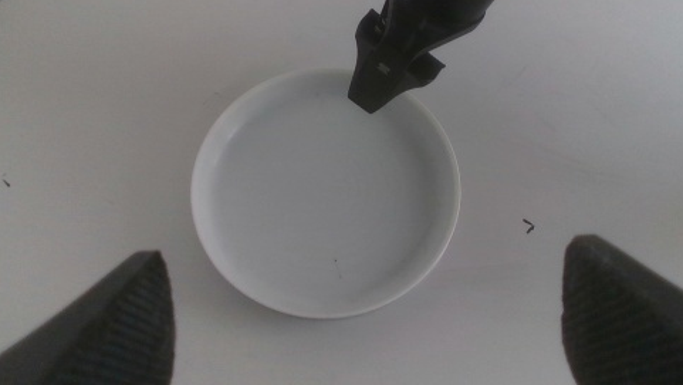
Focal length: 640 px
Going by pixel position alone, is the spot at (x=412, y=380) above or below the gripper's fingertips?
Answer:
Below.
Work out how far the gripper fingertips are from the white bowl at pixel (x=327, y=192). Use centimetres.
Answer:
Roughly 36.3 cm.
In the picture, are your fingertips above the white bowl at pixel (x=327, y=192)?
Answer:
No.
